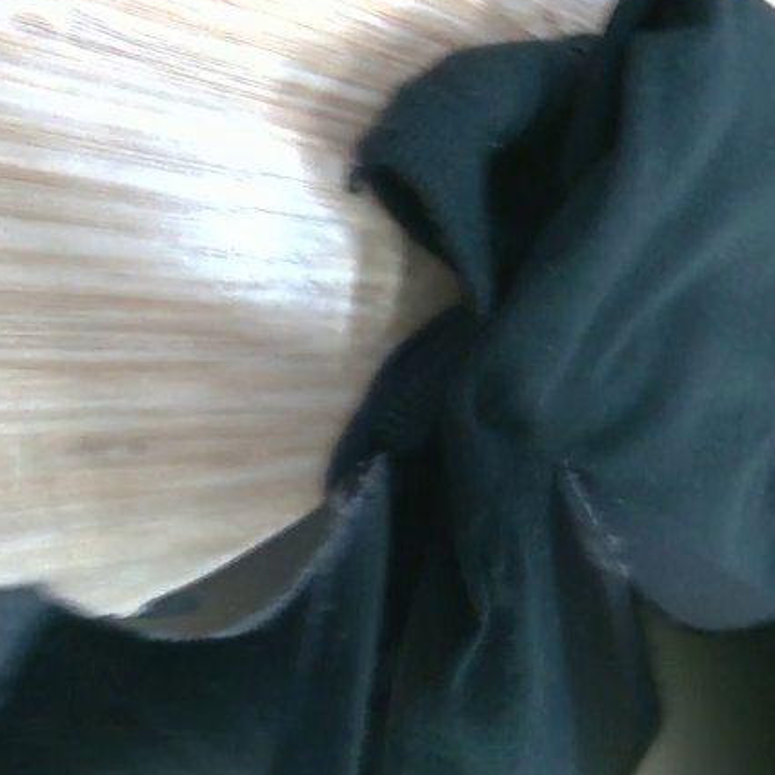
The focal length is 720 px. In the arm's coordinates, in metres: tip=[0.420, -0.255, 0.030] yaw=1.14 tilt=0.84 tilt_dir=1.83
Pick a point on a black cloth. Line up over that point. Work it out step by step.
Black cloth: pixel (666, 202)
Going straight down, the gripper lands at: (466, 467)
Offset right in the image ≈ 0.056 m
Offset up in the image ≈ 0.050 m
Image right, in the arm's axes = (cos(yaw), sin(yaw)) = (cos(1.14), sin(1.14)) = (0.418, 0.909)
Image up, in the arm's axes = (-sin(yaw), cos(yaw)) = (-0.909, 0.418)
Move = offset right × image right + offset up × image up = 0.056 × (0.418, 0.909) + 0.050 × (-0.909, 0.418) = (-0.022, 0.072) m
New position = tip + move = (0.420, -0.255) + (-0.022, 0.072) = (0.398, -0.183) m
Distance to move = √((-0.022)² + 0.072²) = 0.075 m
Already lined up (within 0.02 m)? 0.075 ≥ 0.02, so no
